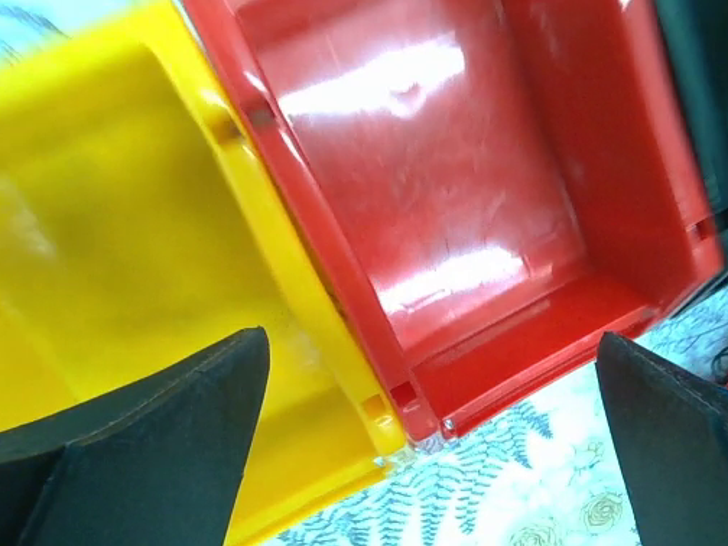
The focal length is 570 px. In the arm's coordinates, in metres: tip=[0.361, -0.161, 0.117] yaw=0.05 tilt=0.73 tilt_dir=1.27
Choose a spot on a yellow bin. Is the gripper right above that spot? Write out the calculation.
Yellow bin: pixel (142, 239)
Where the gripper would land: (369, 277)
Gap right in the picture: about -0.086 m
Gap up in the picture: about 0.018 m
Picture right, in the arm's axes = (cos(yaw), sin(yaw)) = (cos(0.05), sin(0.05)) = (0.999, 0.050)
Picture up, in the arm's axes = (-sin(yaw), cos(yaw)) = (-0.050, 0.999)
Move = gap right * picture right + gap up * picture up = -0.086 * (0.999, 0.050) + 0.018 * (-0.050, 0.999) = (-0.087, 0.014) m
Target = tip + move = (0.361, -0.161) + (-0.087, 0.014) = (0.274, -0.147) m
Length of the move = sqrt((-0.087)^2 + 0.014^2) = 0.088 m
Lined up (within 0.02 m)? 0.088 >= 0.02, so no
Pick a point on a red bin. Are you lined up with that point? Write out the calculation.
Red bin: pixel (451, 91)
Where the gripper would land: (369, 277)
Gap right in the picture: about 0.034 m
Gap up in the picture: about 0.075 m
Picture right, in the arm's axes = (cos(yaw), sin(yaw)) = (cos(0.05), sin(0.05)) = (0.999, 0.050)
Picture up, in the arm's axes = (-sin(yaw), cos(yaw)) = (-0.050, 0.999)
Move = gap right * picture right + gap up * picture up = 0.034 * (0.999, 0.050) + 0.075 * (-0.050, 0.999) = (0.030, 0.077) m
Target = tip + move = (0.361, -0.161) + (0.030, 0.077) = (0.391, -0.084) m
Length of the move = sqrt(0.030^2 + 0.077^2) = 0.083 m
Lined up (within 0.02 m)? 0.083 >= 0.02, so no
